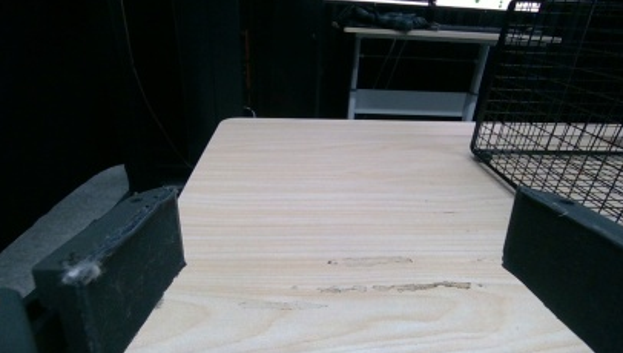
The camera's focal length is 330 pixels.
closer: point (462,269) or point (350,315) = point (350,315)
3D distance between point (488,250) and point (350,315) = 0.121 m
point (424,158) camera distance = 0.387 m
point (235,161) depth (from camera) = 0.359 m
greater camera distance (point (454,183), point (488,250)) = point (454,183)
point (46,313) distance from lens = 0.051 m
